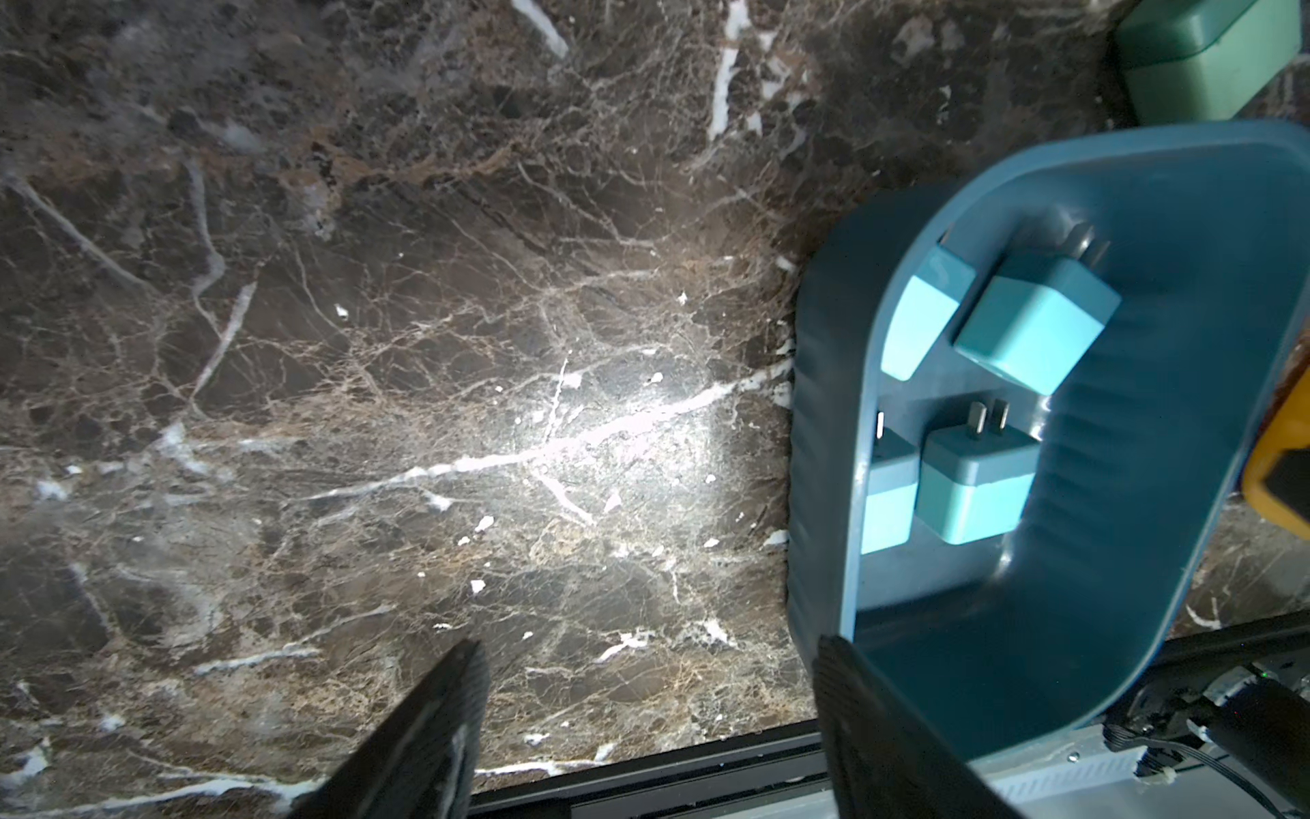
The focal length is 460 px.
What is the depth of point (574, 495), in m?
0.197
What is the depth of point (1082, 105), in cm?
18.3
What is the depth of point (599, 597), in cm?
21.8
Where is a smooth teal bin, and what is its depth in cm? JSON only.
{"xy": [1012, 629], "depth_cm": 25.2}
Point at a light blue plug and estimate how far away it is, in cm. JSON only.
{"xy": [980, 465], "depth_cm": 19.9}
